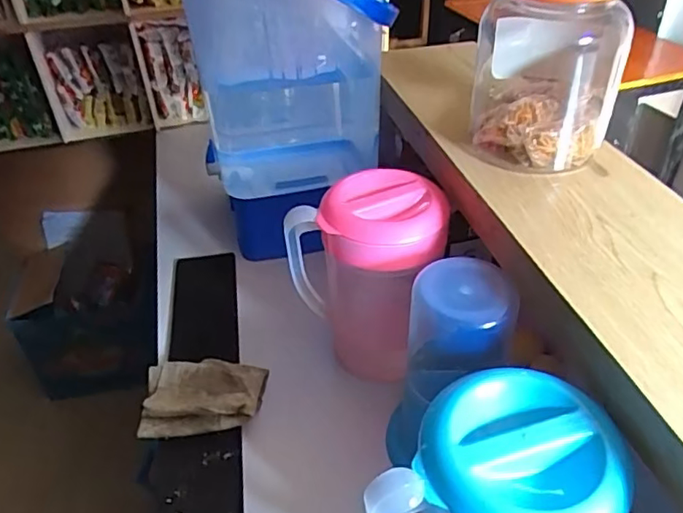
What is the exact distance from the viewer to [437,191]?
0.67 metres

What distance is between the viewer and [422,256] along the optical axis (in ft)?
2.08

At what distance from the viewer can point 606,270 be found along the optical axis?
1.618ft

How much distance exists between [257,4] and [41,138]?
2.653 feet

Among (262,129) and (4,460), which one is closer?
(262,129)

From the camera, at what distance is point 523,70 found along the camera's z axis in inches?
27.35

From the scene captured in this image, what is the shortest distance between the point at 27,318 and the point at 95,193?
0.38 metres

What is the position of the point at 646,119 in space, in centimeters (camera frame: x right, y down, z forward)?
(118.7, -53.1, 214.5)

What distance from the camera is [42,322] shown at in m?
1.58

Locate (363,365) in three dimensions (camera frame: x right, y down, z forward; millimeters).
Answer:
(30, 145, 758)

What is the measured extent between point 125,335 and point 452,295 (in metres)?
1.27

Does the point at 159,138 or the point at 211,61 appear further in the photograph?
the point at 159,138

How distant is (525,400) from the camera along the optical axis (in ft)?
1.46

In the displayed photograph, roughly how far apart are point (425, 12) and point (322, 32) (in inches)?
63.12

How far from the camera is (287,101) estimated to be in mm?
1363

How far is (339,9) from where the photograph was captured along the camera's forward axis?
879 millimetres

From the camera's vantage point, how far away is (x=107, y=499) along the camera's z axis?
1.71m

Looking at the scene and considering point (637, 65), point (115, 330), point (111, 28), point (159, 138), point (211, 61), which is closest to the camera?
point (211, 61)

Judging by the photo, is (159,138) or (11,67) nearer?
(11,67)

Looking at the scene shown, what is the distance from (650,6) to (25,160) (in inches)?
92.39

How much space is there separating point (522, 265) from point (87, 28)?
1.07m

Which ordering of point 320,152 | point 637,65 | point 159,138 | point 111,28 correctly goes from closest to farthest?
point 320,152 → point 111,28 → point 159,138 → point 637,65

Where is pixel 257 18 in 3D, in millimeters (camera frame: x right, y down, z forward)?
(-112, -317, 761)
